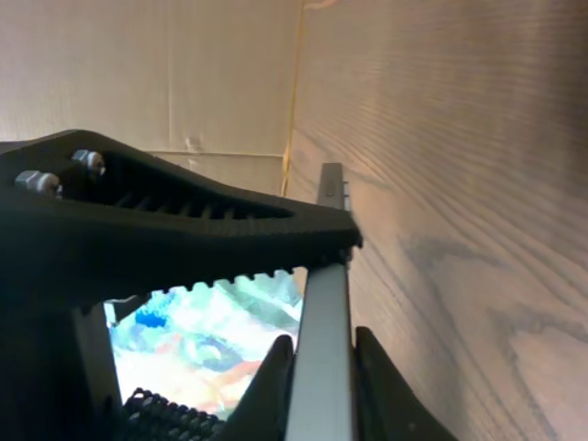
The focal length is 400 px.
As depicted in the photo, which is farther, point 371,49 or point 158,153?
point 158,153

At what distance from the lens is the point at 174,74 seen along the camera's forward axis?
682mm

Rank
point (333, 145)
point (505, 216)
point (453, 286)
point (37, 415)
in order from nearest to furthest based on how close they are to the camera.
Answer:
point (37, 415) < point (505, 216) < point (453, 286) < point (333, 145)

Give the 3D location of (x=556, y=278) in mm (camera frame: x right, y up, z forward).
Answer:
(126, -28, 185)

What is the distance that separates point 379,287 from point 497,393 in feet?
0.536

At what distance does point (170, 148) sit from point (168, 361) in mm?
486

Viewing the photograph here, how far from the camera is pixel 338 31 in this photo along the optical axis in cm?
49.4

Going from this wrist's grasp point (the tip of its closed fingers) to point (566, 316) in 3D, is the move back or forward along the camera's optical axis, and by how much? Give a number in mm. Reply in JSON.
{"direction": "forward", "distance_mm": 85}

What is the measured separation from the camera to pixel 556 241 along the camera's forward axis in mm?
185

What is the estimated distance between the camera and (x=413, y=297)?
1.037 ft

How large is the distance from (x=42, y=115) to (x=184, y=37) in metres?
0.273

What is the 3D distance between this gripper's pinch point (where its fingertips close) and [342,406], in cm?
3.0

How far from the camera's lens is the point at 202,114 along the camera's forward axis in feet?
2.345

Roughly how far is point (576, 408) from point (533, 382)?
0.024 m

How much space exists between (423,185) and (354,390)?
0.256 metres

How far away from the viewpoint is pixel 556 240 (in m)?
0.185

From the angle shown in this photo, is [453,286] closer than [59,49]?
Yes

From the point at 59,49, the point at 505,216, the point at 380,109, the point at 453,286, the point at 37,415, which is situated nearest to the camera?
the point at 37,415

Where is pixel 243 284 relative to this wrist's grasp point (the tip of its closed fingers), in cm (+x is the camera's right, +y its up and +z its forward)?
(-11.2, -10.5, 77.2)

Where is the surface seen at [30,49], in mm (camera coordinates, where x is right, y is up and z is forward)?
(-416, 270, 637)

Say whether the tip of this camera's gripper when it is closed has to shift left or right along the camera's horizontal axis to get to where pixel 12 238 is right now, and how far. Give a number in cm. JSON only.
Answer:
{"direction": "left", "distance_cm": 4.6}

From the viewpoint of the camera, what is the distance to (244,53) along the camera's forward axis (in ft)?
2.250

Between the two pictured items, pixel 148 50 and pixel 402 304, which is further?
pixel 148 50

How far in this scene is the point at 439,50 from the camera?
0.281 m

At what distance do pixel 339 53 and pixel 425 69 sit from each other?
8.43 inches

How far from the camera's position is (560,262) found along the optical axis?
18.3cm

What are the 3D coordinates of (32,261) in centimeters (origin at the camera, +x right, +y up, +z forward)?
(-4.1, -0.6, 6.4)
